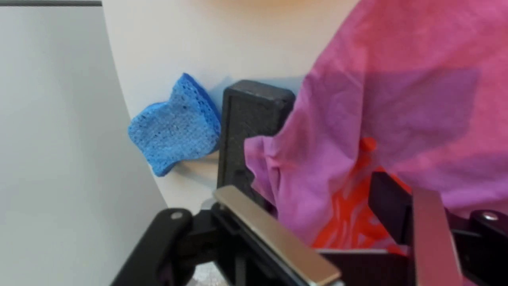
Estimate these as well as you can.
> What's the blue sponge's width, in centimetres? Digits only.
6.3
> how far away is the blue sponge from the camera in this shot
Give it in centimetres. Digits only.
27.4
